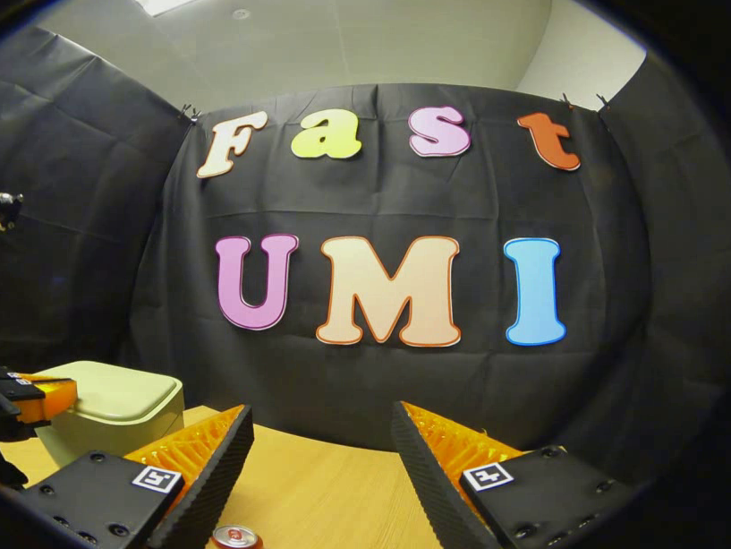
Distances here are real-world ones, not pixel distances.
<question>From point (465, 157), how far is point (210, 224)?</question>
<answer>829 millimetres.</answer>
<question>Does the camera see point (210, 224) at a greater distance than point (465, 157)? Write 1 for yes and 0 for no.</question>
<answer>1</answer>
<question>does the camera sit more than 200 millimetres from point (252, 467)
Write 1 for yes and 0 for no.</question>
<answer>1</answer>
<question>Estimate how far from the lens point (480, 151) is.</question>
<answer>741 millimetres.</answer>
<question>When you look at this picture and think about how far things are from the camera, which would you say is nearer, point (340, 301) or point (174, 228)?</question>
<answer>Point (340, 301).</answer>
